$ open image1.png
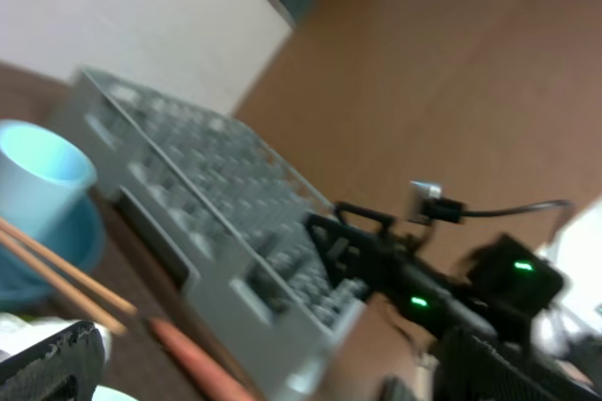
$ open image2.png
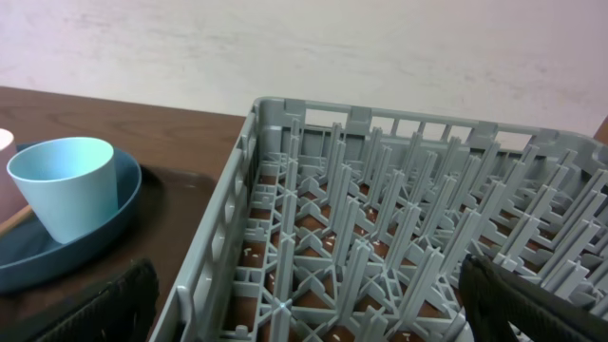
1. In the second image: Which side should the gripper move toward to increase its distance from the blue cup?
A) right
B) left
A
